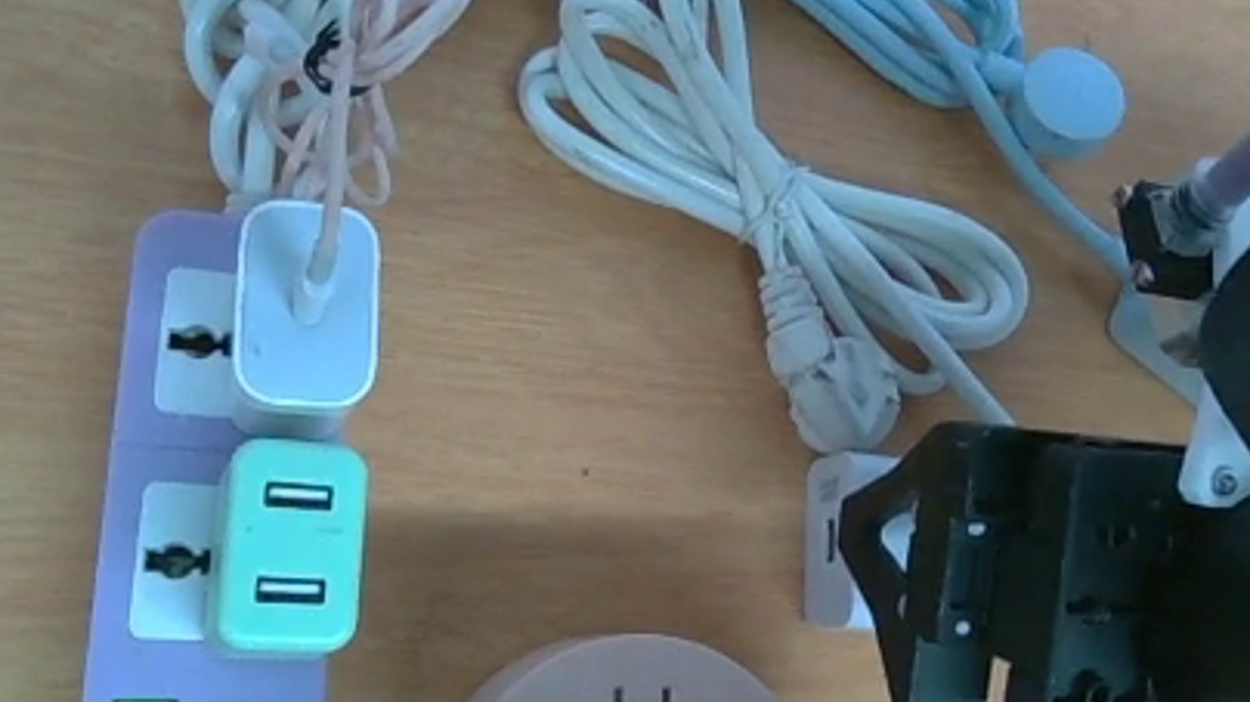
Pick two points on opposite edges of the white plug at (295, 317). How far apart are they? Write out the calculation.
Actual size ≈ 2.7 cm
Opposite edges: (236, 314), (378, 323)
Size in the image = √((378 - 236)² + (323 - 314)²) = 142 px
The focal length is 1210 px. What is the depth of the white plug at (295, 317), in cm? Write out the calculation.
Depth = focal length × actual size / size in the image = 1210 × 2.7 / 142 = 23.0 cm
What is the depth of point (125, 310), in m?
0.296
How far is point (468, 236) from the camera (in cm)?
33.7
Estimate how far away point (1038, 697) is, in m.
0.233
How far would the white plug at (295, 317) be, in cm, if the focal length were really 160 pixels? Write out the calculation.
Depth = focal length × actual size / size in the image = 160 × 2.7 / 142 = 3.0 cm
